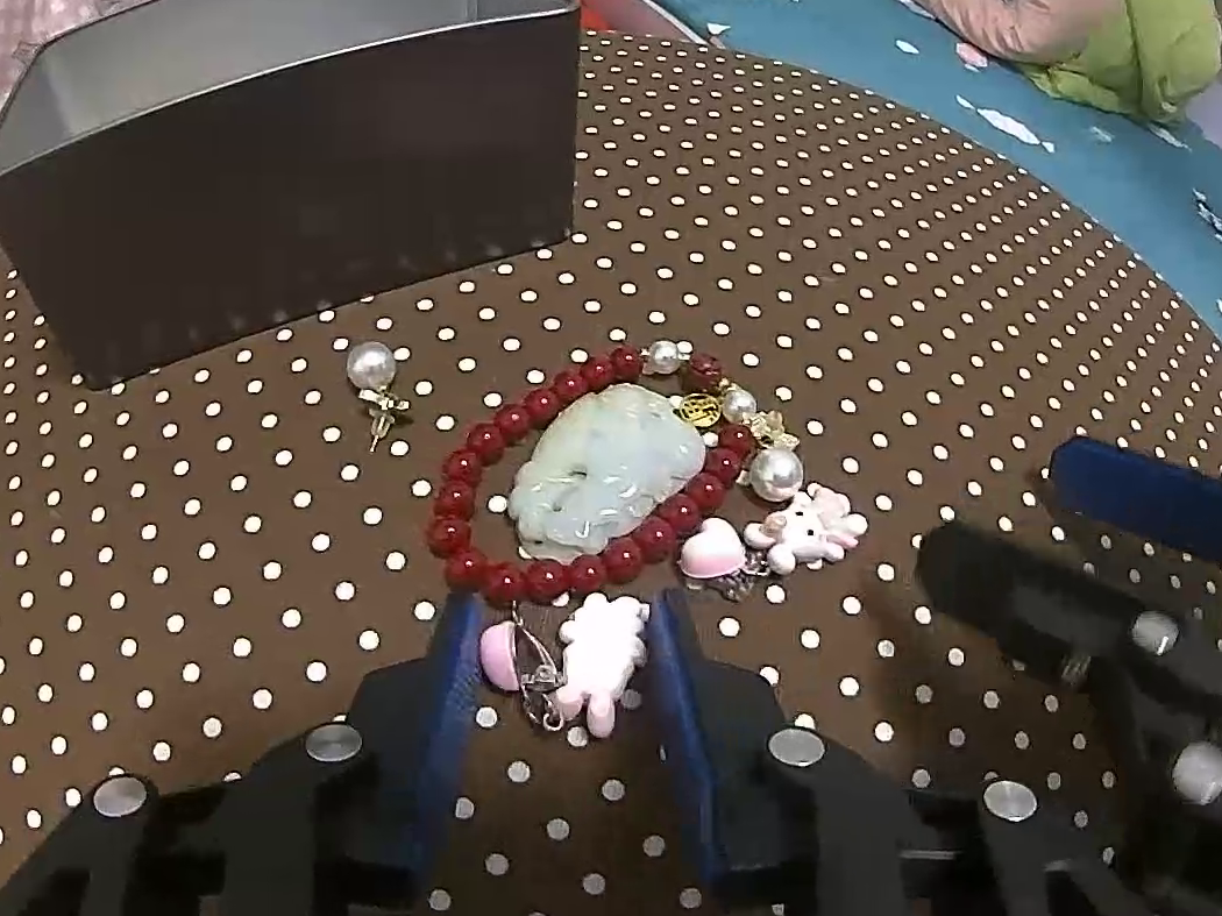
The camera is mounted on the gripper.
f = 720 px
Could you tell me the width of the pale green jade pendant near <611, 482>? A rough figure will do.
3 centimeters, roughly.

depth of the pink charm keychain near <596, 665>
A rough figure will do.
12 centimeters, roughly.

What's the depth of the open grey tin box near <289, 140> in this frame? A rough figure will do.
14 centimeters.

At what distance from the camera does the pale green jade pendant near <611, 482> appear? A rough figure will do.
That's 14 centimeters.

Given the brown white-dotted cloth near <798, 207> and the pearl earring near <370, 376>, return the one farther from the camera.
The brown white-dotted cloth is farther.

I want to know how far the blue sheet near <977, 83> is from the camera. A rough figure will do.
96 centimeters from the camera.

